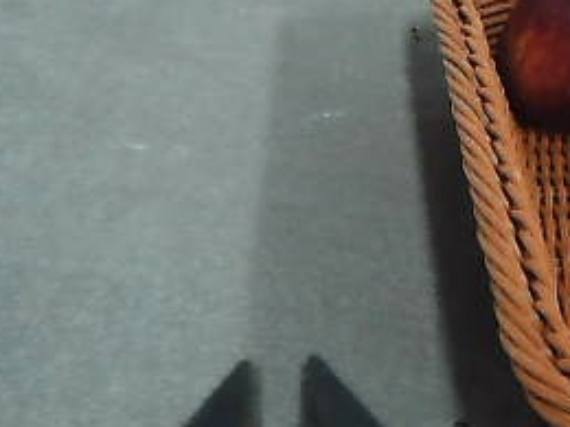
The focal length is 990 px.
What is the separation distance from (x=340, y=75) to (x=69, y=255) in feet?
0.544

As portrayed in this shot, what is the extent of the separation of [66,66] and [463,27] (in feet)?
0.553

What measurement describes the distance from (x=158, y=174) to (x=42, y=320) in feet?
0.276

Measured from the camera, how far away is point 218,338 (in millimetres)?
293

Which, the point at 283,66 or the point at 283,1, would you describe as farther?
the point at 283,1

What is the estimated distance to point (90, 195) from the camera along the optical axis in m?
0.343

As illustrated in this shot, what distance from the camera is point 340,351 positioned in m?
0.294

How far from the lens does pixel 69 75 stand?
1.343ft

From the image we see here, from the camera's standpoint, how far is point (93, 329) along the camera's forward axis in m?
0.291

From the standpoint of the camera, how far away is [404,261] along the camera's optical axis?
1.087ft

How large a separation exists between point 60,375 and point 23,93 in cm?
15.6

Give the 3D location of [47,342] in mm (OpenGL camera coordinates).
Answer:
(-67, -37, -285)

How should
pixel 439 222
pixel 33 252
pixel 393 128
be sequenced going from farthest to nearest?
pixel 393 128 → pixel 439 222 → pixel 33 252

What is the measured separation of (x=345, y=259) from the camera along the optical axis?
328 millimetres

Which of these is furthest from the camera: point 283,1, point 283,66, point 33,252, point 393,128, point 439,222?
point 283,1

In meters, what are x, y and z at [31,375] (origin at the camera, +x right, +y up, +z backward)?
(-0.069, -0.044, -0.275)

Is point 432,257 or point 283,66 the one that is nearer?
point 432,257

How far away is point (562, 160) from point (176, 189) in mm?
145

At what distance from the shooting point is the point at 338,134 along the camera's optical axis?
0.393m

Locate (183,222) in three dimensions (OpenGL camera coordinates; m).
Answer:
(-0.034, -0.003, -0.337)

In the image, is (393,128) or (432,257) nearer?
(432,257)

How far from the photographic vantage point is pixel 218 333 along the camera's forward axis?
0.968 ft

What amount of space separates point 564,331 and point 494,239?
0.038 meters
